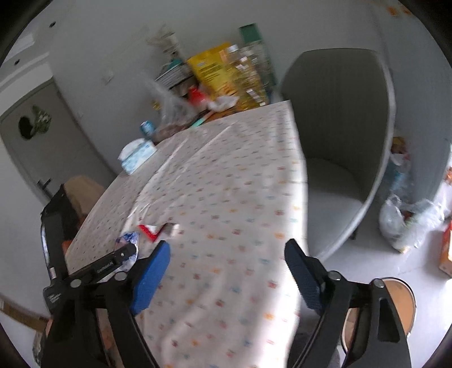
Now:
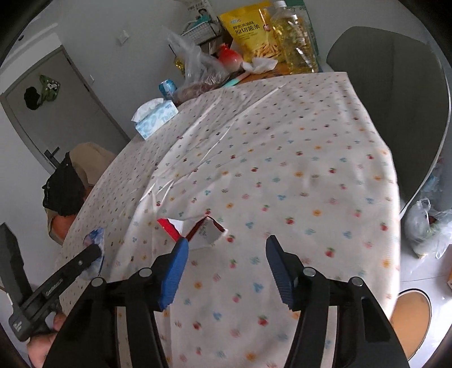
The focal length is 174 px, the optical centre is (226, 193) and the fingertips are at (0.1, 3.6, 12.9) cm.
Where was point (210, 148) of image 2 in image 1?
[175, 179]
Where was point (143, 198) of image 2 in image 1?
[129, 216]
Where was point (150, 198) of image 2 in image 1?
[134, 216]
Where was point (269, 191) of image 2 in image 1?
[206, 203]
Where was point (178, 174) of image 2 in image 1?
[153, 198]
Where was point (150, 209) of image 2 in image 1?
[134, 223]
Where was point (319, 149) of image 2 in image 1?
[243, 170]
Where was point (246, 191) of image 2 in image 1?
[193, 204]
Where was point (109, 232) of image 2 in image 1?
[105, 243]
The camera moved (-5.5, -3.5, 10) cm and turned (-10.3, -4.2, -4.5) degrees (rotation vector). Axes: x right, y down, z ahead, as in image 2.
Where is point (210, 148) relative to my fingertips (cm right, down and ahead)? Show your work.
Match in image 1: (175, 179)
Lens distortion: too large to triangulate
Depth: about 27.2 cm
Right of the camera: about -2.6 cm
Down from the camera: about -7.3 cm
Offset = (right, down, depth) - fingertips = (-2.6, -7.3, 27.2) - (0.1, 3.6, 12.9) = (-2.7, -10.9, 14.3) cm
Would closing now pinch that exact spot? no
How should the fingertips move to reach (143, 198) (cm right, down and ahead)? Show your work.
Match in image 1: (129, 216)
Lens distortion: too large to triangulate
Depth: about 24.8 cm
Right of the camera: about -12.9 cm
Down from the camera: about 0.6 cm
Offset = (right, down, depth) - fingertips = (-12.9, 0.6, 24.8) - (0.1, 3.6, 12.9) = (-13.0, -3.0, 11.9) cm
Would closing now pinch that exact spot? no
